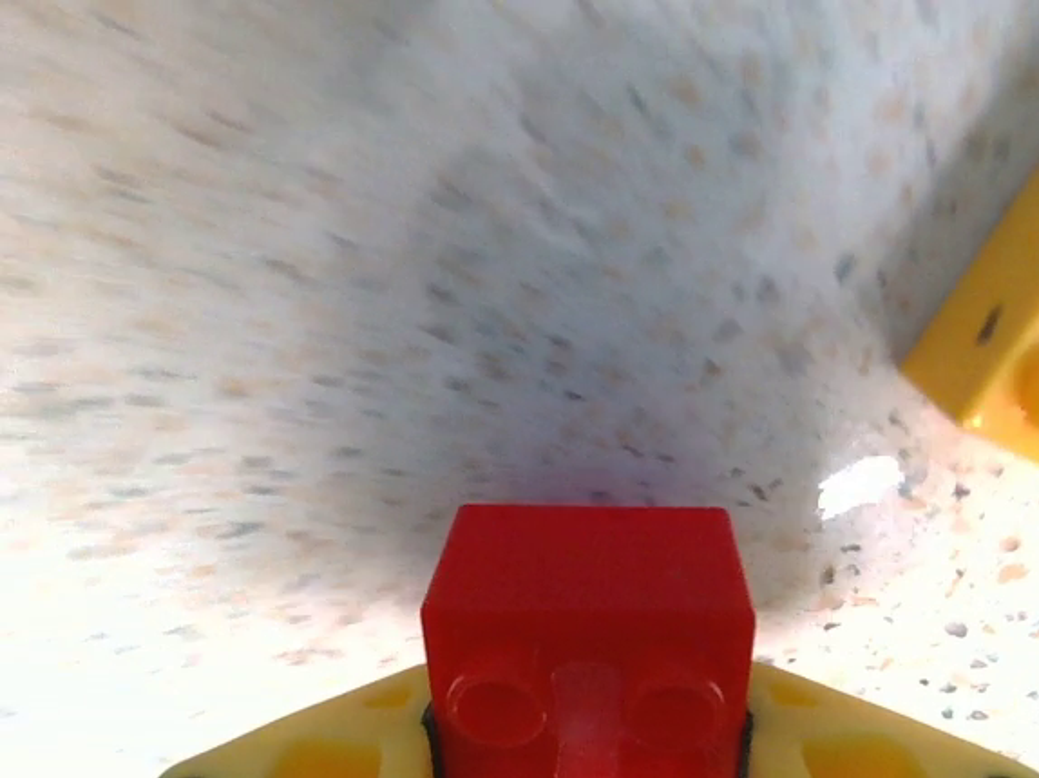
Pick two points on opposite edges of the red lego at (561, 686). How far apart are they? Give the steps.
True span ≈ 3.2 cm
Edge pixels: (431, 686), (746, 686)
Span in pixels = 746 - 431 = 315 px
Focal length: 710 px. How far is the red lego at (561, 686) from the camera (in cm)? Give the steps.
Depth = focal length * true span / span in pixels = 710 * 3.2 / 315 = 7.2 cm
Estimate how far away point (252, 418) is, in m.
0.098
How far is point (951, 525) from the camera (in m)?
0.096
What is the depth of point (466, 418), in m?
0.096
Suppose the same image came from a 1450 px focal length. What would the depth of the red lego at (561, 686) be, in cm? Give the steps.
Depth = focal length * true span / span in pixels = 1450 * 3.2 / 315 = 14.7 cm
